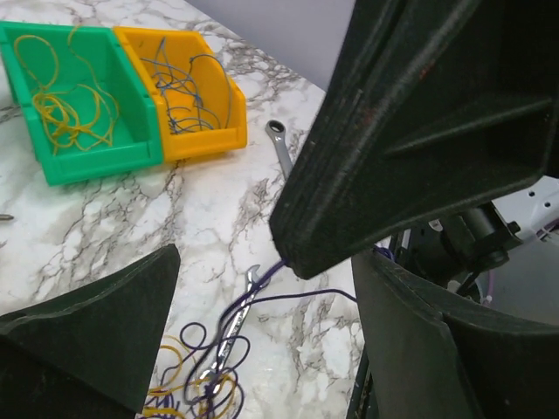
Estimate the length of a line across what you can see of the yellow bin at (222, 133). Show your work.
Actual span ≈ 18.3 cm
Edges: (165, 30), (214, 153)
Span in pixels = √((214 − 165)² + (153 − 30)²) = 132 px
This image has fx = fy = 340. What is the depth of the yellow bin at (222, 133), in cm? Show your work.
Distance = focal length × actual span / span in pixels = 340 × 18.3 / 132 = 47.1 cm
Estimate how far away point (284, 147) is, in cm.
53.5
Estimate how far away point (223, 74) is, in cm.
45.7
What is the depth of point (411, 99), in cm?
8.2
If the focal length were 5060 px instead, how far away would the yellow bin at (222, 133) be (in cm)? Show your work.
Distance = focal length × actual span / span in pixels = 5060 × 18.3 / 132 = 701.5 cm
